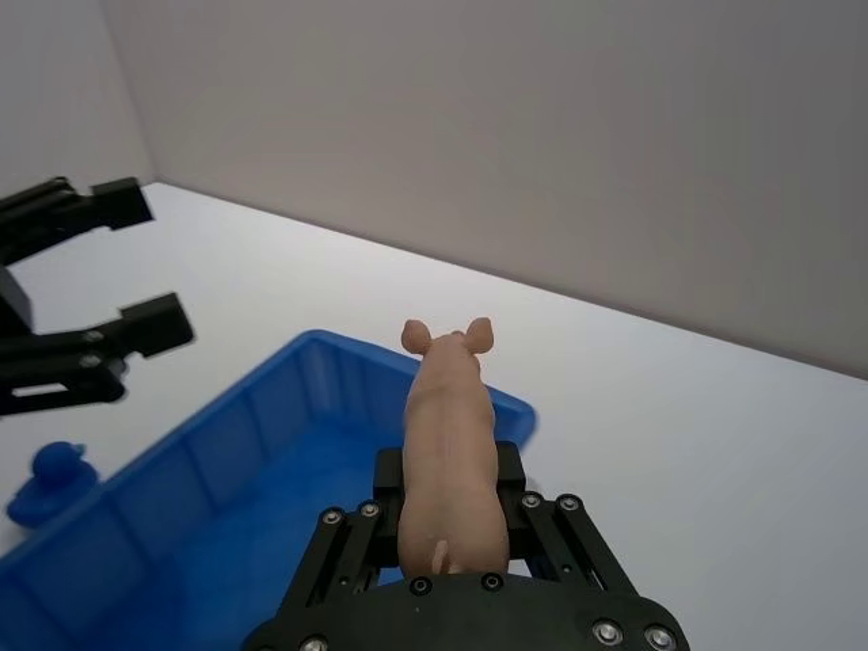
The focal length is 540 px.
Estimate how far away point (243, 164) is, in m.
0.72
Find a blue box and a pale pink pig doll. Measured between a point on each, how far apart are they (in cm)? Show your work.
Blue box: pixel (176, 556), depth ≈ 31.4 cm
Pale pink pig doll: pixel (453, 525), depth ≈ 14.2 cm
Offset across the image ≈ 17.8 cm
Depth offset = 31.4 − 14.2 = 17.2 cm
Total distance = √(offset across the image² + depth offset²) = √(17.8² + 17.2²) = 24.8 cm
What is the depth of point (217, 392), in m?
0.45
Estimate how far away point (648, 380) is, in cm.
43.2
